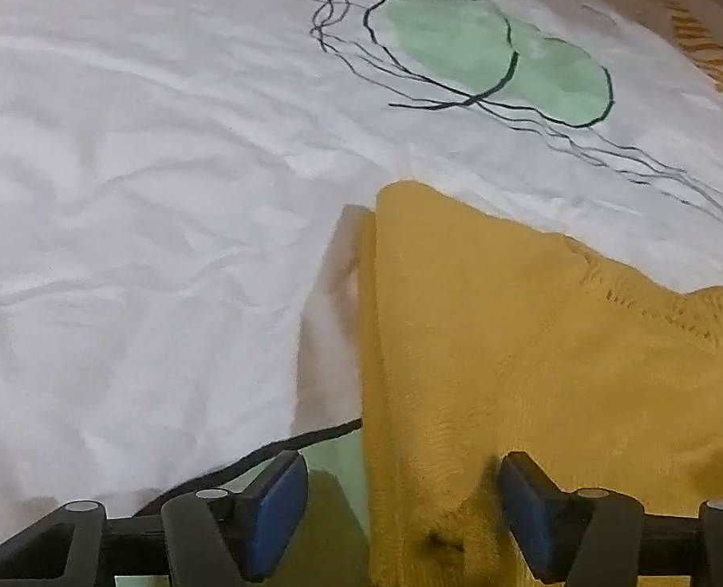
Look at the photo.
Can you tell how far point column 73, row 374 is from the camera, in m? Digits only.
0.154

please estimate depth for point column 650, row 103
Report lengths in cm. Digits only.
50.1

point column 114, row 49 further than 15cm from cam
yes

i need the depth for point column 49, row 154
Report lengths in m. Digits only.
0.221

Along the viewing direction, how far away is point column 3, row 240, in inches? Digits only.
7.1

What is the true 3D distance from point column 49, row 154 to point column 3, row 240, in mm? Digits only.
56

